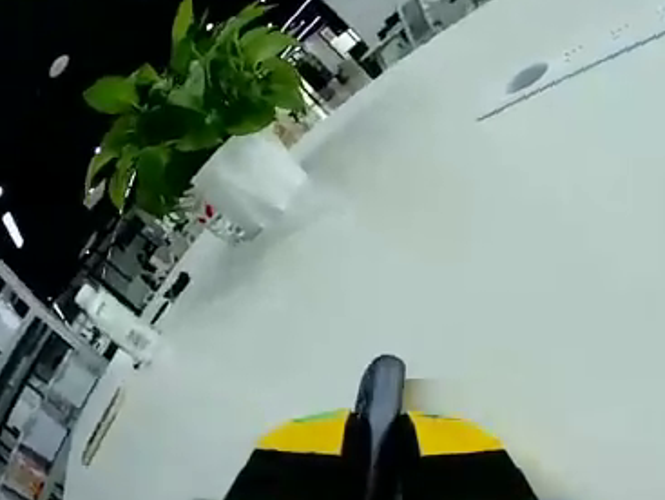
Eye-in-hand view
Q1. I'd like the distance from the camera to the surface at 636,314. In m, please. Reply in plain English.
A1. The depth of the surface at 636,314 is 0.083 meters.

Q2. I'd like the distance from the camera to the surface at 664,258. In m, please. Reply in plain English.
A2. The depth of the surface at 664,258 is 0.084 meters.

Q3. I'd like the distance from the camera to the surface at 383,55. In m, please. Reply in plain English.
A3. The depth of the surface at 383,55 is 3.057 meters.

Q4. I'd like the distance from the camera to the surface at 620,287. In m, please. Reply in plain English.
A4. The depth of the surface at 620,287 is 0.093 meters.

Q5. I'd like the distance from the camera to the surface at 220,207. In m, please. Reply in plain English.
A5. The depth of the surface at 220,207 is 0.560 meters.

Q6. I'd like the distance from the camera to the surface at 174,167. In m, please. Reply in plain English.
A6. The depth of the surface at 174,167 is 0.440 meters.

